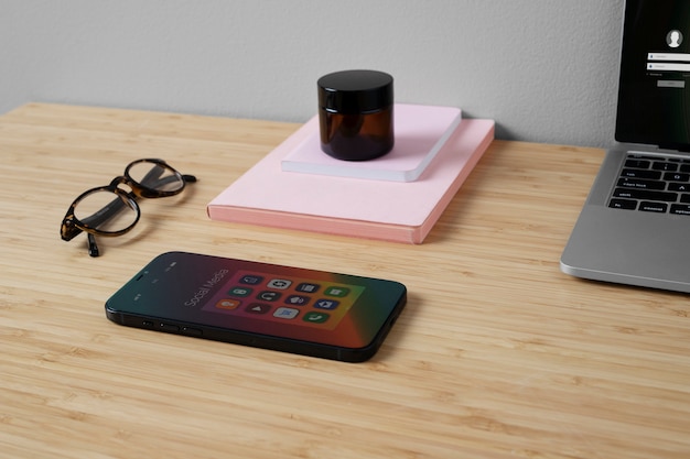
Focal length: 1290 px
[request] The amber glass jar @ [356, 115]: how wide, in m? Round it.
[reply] 0.06
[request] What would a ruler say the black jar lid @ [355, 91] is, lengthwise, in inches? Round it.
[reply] 2
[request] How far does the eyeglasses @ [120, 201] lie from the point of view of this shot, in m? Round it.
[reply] 0.84
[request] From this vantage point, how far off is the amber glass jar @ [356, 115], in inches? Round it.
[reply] 32
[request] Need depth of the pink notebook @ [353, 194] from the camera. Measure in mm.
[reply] 815
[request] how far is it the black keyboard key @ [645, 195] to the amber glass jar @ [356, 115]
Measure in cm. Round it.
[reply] 19
